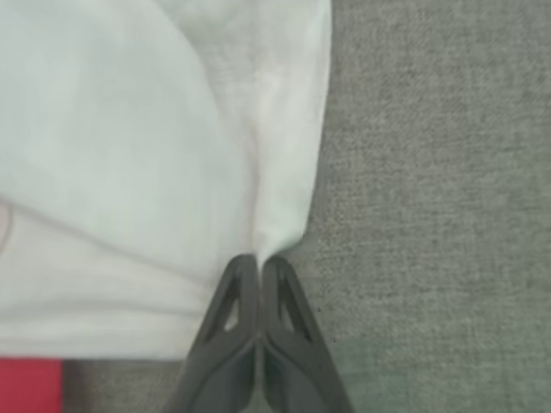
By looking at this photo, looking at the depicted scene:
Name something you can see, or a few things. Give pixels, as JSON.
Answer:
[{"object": "white sleeve", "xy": [87, 120]}]

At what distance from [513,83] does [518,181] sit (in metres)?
0.023

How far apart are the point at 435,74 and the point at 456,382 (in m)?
0.070

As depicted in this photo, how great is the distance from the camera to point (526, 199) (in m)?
0.112

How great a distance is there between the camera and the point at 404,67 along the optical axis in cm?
11.5

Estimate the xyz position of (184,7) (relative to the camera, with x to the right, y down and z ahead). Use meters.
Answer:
(-0.022, -0.049, 0.116)

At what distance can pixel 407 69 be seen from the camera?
115 mm

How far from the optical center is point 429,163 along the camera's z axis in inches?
4.46

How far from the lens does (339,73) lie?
0.378 ft

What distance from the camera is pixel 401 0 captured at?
0.384 ft

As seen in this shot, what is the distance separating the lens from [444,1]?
0.117 meters

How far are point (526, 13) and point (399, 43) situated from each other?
0.099 feet

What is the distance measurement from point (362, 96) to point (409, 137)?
0.048 feet

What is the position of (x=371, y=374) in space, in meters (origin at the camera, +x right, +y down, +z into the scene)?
(0.021, 0.038, 0.107)

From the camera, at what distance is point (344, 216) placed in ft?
0.371
